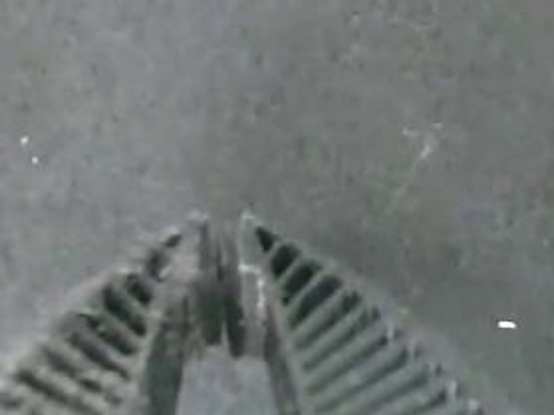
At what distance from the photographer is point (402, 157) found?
13.6 cm

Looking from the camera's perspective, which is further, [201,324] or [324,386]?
[201,324]

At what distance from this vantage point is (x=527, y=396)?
5.54 inches

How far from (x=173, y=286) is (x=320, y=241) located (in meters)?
0.032

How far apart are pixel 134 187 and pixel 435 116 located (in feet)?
0.152

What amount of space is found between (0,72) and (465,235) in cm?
7.3

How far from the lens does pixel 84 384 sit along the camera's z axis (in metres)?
0.095

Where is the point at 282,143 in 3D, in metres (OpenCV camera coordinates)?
(0.001, -0.010, 0.135)

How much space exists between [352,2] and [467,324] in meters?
0.052

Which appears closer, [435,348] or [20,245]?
[435,348]

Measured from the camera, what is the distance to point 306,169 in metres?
0.135

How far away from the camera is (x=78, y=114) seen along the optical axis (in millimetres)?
133

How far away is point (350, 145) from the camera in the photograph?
13.5 cm

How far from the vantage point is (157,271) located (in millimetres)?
115

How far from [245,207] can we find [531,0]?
0.175 feet

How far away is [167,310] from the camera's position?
107 mm

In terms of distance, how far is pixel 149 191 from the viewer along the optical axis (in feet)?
0.441

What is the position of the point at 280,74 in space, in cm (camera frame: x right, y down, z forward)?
(0.1, -2.0, 13.3)

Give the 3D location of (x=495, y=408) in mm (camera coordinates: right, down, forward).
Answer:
(22, 20, 92)

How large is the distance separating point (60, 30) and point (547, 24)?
0.073 meters
